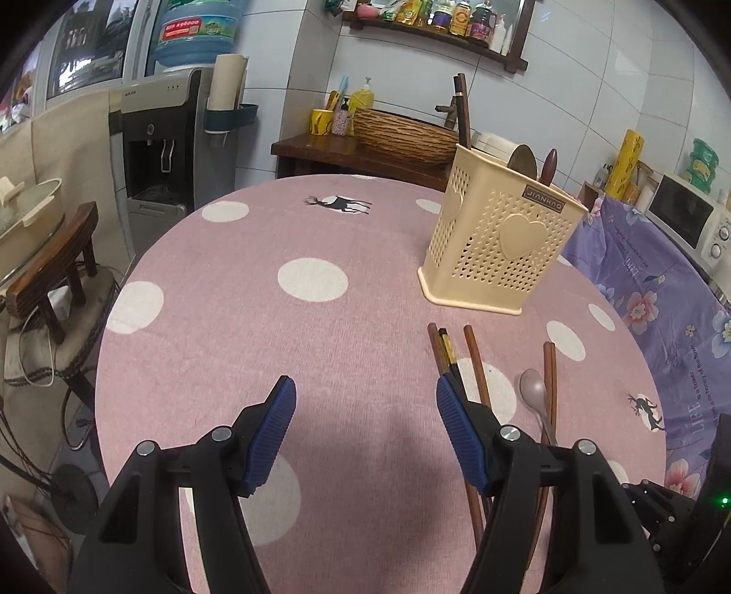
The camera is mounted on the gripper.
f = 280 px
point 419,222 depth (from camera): 0.442 meters
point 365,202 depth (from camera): 0.457 meters
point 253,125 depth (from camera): 0.742 meters
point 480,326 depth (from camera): 0.279 meters
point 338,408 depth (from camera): 0.182 meters
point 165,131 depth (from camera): 0.508 meters
